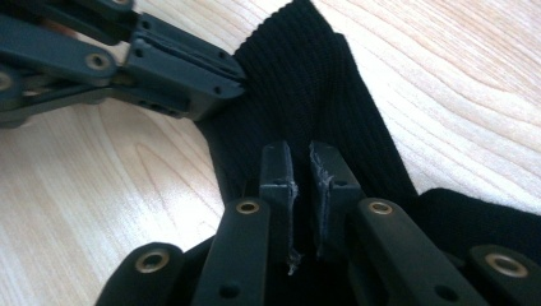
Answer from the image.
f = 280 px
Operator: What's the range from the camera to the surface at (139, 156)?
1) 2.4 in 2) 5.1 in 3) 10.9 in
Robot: 2) 5.1 in
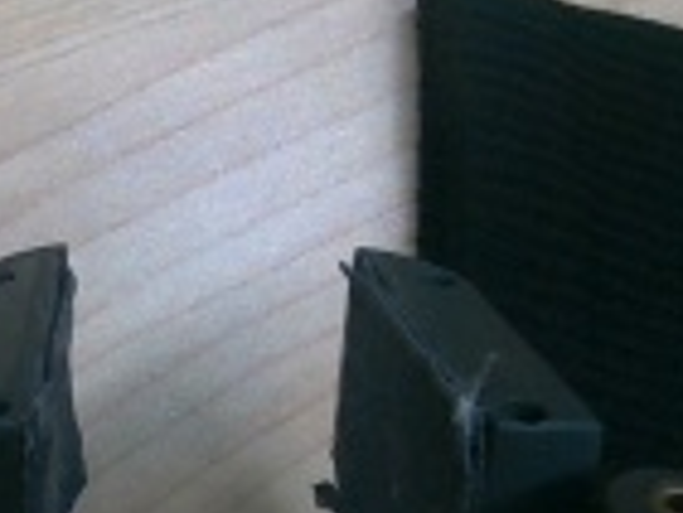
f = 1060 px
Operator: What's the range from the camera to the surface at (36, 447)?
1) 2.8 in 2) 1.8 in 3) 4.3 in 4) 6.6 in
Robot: 1) 2.8 in
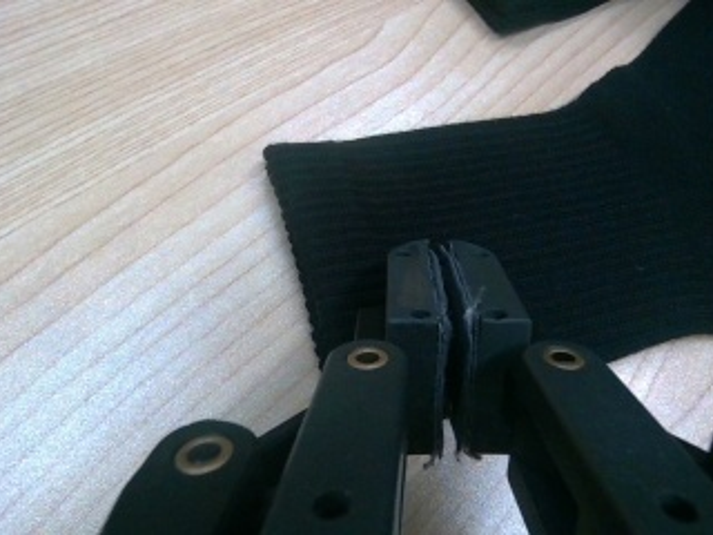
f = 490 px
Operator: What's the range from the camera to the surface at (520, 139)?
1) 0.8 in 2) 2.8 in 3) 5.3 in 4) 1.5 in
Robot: 3) 5.3 in
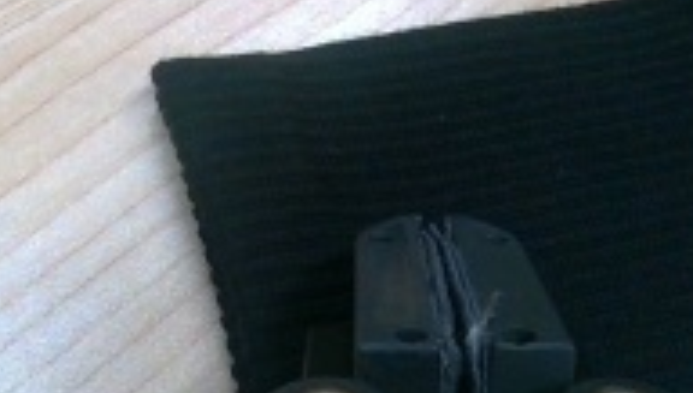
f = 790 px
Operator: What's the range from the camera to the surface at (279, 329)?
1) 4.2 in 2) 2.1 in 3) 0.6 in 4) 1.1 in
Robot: 1) 4.2 in
